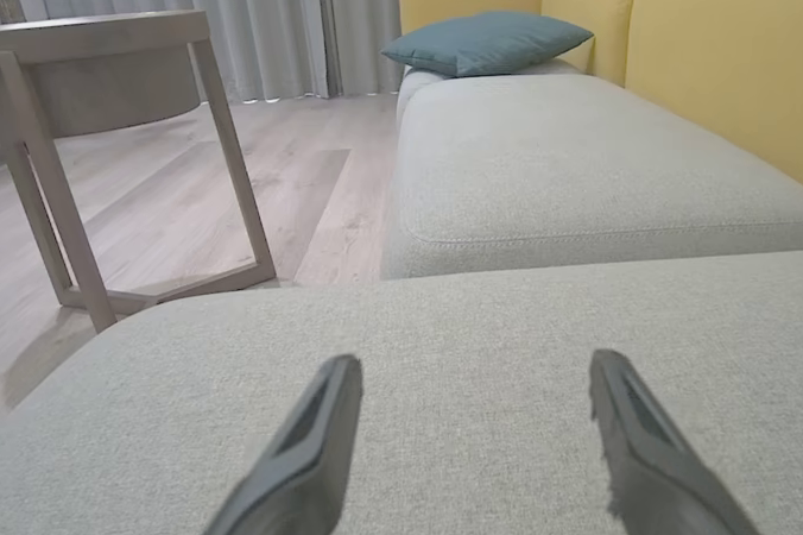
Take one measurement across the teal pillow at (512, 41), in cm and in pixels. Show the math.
Actual span ≈ 66.2 cm
Endpoints: (381, 51), (592, 36)
Span in pixels = √((592 − 381)² + (51 − 36)²) = 212 px
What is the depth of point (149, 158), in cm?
240.8
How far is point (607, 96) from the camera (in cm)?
122.0
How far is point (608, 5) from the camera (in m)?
1.640
